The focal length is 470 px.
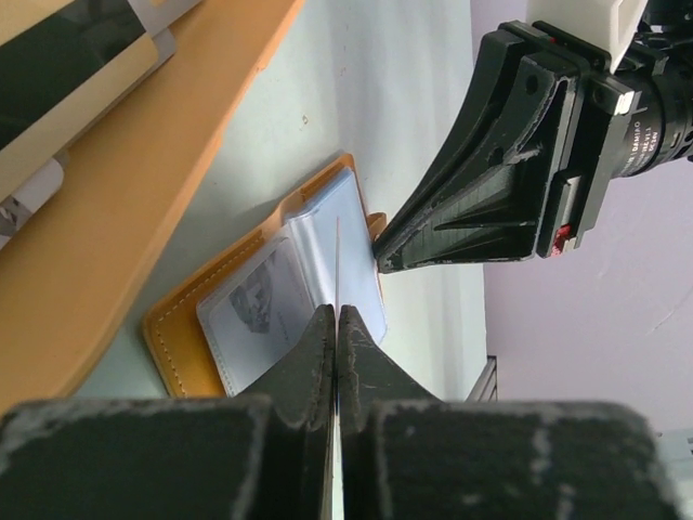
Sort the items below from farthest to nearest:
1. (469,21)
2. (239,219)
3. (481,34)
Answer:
(481,34), (469,21), (239,219)

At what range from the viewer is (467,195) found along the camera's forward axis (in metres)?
0.226

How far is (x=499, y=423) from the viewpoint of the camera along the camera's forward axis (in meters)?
0.033

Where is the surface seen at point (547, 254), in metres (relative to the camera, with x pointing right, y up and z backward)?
(0.102, 0.003, -0.237)

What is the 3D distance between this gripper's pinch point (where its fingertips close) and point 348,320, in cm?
2.3

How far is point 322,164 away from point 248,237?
8.1cm

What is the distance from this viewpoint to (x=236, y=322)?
0.147 m

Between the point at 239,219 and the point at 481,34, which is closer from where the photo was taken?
the point at 239,219

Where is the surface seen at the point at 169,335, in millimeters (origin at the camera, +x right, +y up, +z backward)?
(-49, -21, -128)

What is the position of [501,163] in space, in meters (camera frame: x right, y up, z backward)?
(0.069, 0.043, -0.207)

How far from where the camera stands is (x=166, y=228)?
0.079 m

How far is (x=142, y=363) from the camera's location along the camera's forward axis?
125mm

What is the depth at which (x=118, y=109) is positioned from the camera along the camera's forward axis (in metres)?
0.112

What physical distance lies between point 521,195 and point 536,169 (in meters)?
0.020

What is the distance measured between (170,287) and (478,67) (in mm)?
172

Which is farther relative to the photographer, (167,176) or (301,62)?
(301,62)

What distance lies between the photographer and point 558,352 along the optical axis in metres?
0.724

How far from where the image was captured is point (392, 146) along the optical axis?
0.330 meters

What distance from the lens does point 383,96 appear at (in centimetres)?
31.4

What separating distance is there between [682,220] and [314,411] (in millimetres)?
738

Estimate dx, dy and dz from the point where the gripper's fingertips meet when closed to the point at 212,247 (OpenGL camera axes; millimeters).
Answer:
(-41, 22, -4)

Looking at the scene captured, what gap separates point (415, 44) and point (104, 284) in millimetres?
387

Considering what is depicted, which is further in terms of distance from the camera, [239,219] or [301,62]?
[301,62]

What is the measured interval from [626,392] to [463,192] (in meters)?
0.634

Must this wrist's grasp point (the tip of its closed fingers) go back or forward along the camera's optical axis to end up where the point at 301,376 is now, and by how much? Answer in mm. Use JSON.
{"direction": "back", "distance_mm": 61}

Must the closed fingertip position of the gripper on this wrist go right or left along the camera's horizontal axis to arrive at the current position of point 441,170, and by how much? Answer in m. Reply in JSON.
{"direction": "right", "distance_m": 0.049}

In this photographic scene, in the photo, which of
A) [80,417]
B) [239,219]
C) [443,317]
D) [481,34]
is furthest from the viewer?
[481,34]
